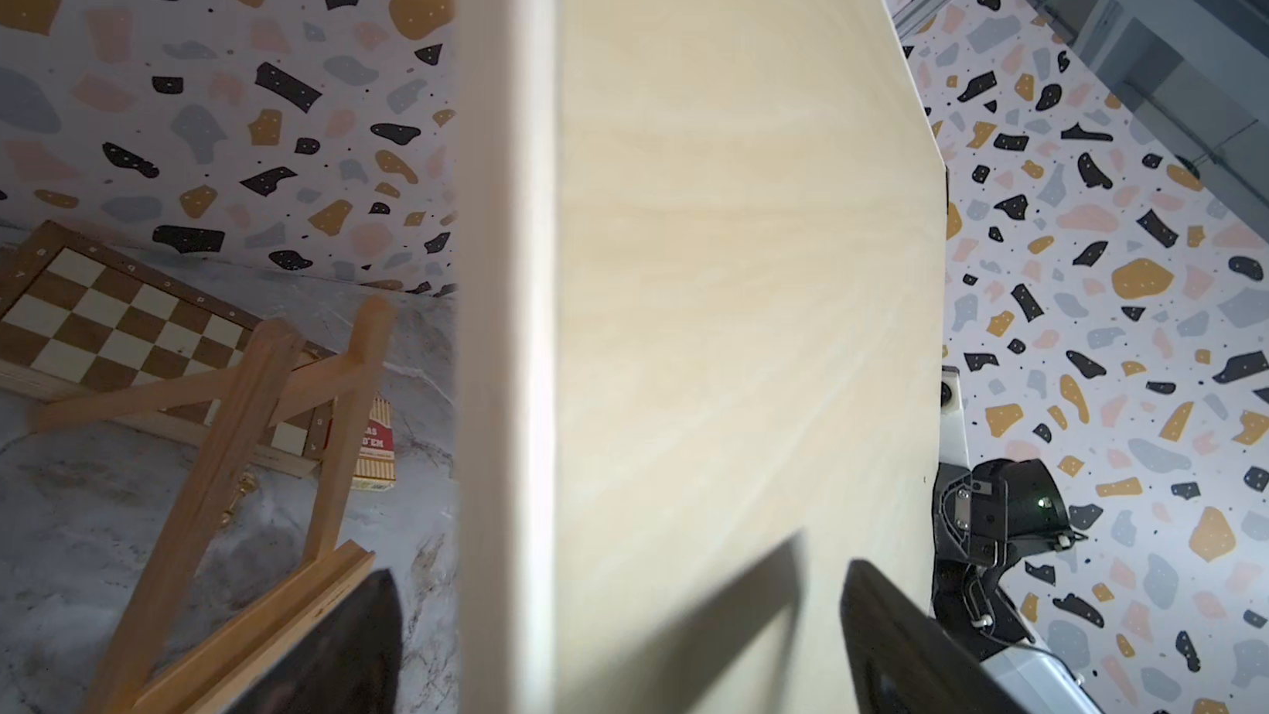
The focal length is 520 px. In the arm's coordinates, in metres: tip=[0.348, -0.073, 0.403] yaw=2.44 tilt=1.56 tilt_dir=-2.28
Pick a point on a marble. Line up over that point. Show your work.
Marble: at (26, 520)
Spot straight below the gripper: (624, 591)
Offset right in the image ~ -0.128 m
Offset up in the image ~ 0.161 m
Image right, in the arm's axes = (cos(yaw), sin(yaw)) = (cos(2.44), sin(2.44)) = (-0.764, 0.645)
Image up, in the arm's axes = (-sin(yaw), cos(yaw)) = (-0.645, -0.764)
Move = offset right * image right + offset up * image up = -0.128 * (-0.764, 0.645) + 0.161 * (-0.645, -0.764) = (-0.006, -0.206) m
Goal = tip + move = (0.348, -0.073) + (-0.006, -0.206) = (0.342, -0.279) m
Length of the move = sqrt((-0.006)**2 + (-0.206)**2) = 0.206 m
Already lined up (within 0.02 m)? 0.206 >= 0.02, so no
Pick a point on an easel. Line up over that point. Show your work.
Easel: at (134, 707)
Spot straight below the gripper: (624, 591)
Offset right in the image ~ -0.020 m
Offset up in the image ~ 0.088 m (measured parallel to the ground, though from here the point appears below the landing spot)
Image right, in the arm's axes = (cos(yaw), sin(yaw)) = (cos(2.44), sin(2.44)) = (-0.764, 0.645)
Image up, in the arm's axes = (-sin(yaw), cos(yaw)) = (-0.645, -0.764)
Move = offset right * image right + offset up * image up = -0.020 * (-0.764, 0.645) + 0.088 * (-0.645, -0.764) = (-0.041, -0.080) m
Goal = tip + move = (0.348, -0.073) + (-0.041, -0.080) = (0.307, -0.153) m
Length of the move = sqrt((-0.041)**2 + (-0.080)**2) = 0.090 m
Already lined up (within 0.02 m)? 0.090 >= 0.02, so no
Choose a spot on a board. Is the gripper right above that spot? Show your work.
Board: at (702, 178)
Spot straight below the gripper: (624, 591)
Offset right in the image ~ -0.044 m (measured parallel to the ground, though from here the point appears right of the landing spot)
Offset up in the image ~ 0.005 m
Image right, in the arm's axes = (cos(yaw), sin(yaw)) = (cos(2.44), sin(2.44)) = (-0.764, 0.645)
Image up, in the arm's axes = (-sin(yaw), cos(yaw)) = (-0.645, -0.764)
Move = offset right * image right + offset up * image up = -0.044 * (-0.764, 0.645) + 0.005 * (-0.645, -0.764) = (0.030, -0.032) m
Goal = tip + move = (0.348, -0.073) + (0.030, -0.032) = (0.378, -0.105) m
Length of the move = sqrt(0.030**2 + (-0.032)**2) = 0.044 m
Lined up (within 0.02 m)? 0.044 >= 0.02, so no
